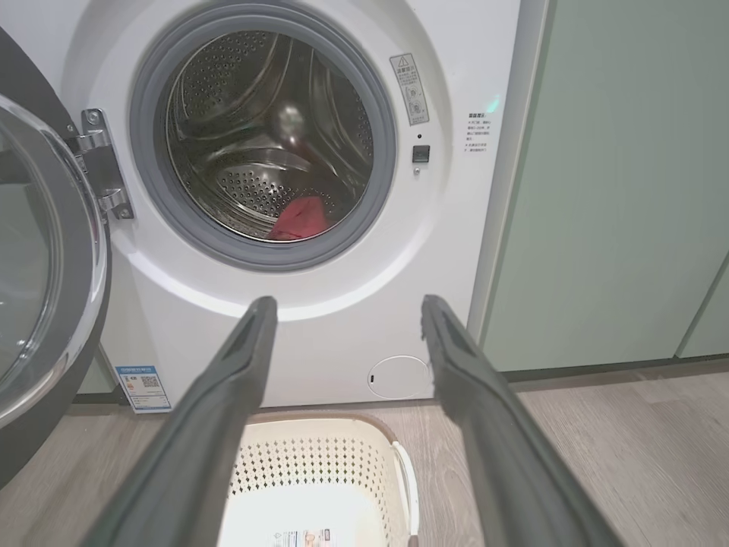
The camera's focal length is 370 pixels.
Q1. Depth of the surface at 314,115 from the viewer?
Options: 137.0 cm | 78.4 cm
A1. 78.4 cm

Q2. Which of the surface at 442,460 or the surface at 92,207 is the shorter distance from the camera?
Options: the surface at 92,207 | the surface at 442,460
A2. the surface at 92,207

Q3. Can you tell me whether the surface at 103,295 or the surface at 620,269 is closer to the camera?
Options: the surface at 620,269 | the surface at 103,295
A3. the surface at 103,295

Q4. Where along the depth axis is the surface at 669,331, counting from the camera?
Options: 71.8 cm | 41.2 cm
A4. 71.8 cm

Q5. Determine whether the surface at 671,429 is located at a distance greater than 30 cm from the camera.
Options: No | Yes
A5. Yes

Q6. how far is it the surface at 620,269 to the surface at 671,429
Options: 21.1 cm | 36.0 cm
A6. 36.0 cm

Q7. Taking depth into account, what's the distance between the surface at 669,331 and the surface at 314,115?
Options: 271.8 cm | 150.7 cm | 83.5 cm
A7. 83.5 cm

